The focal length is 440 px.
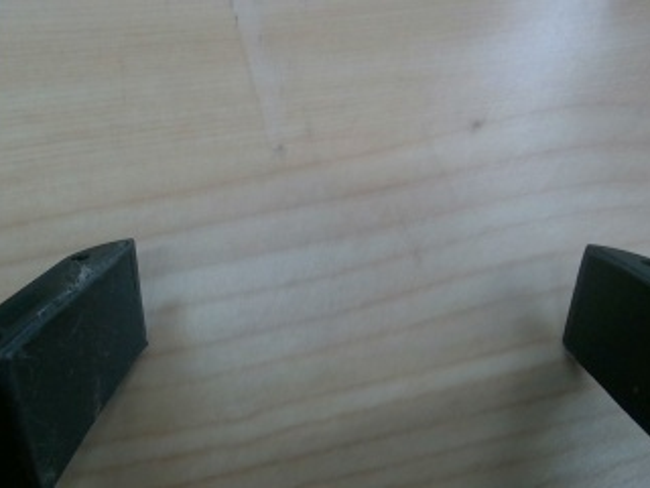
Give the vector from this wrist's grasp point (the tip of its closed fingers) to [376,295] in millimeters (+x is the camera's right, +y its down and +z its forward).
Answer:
(6, 4, -11)

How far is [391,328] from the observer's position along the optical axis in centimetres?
9.9

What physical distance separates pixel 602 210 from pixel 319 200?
72mm

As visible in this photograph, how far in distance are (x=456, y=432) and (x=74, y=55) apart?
0.150 meters

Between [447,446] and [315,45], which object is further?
[315,45]

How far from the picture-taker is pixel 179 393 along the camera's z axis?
0.304 feet

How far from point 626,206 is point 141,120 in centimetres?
13.2

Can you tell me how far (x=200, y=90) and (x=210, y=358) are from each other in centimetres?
7.9

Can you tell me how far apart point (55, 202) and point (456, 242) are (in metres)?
0.103

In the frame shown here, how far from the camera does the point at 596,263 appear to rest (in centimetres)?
7.8

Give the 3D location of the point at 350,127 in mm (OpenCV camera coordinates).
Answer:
(7, -33, 124)

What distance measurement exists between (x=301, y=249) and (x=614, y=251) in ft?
0.209

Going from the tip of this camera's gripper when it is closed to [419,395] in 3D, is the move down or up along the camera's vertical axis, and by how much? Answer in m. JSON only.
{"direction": "down", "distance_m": 0.024}

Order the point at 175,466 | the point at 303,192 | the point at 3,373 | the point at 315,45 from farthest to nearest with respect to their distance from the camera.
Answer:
the point at 315,45, the point at 303,192, the point at 175,466, the point at 3,373

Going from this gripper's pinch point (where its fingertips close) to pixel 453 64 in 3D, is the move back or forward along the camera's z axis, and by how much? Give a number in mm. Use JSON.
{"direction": "forward", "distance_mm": 21}

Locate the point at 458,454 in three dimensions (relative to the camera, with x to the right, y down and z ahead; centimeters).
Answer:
(2.7, 4.2, 8.9)

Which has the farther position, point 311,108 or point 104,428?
point 311,108

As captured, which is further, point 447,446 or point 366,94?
point 366,94

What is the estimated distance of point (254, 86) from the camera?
0.427 ft

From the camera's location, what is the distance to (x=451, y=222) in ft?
0.365

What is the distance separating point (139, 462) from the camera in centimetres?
8.7

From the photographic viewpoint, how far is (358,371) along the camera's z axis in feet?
0.313

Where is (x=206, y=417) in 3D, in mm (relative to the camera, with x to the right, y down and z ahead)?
(-25, 36, 91)

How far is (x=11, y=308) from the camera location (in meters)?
0.063

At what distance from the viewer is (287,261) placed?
106 millimetres

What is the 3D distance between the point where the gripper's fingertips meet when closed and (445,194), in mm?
32

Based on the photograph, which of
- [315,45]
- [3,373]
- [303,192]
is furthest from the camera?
[315,45]
